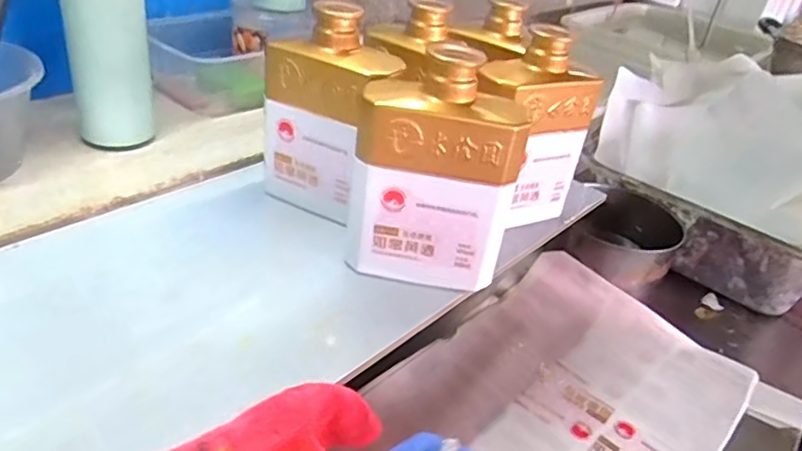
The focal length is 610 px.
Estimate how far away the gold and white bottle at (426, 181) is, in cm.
42.1
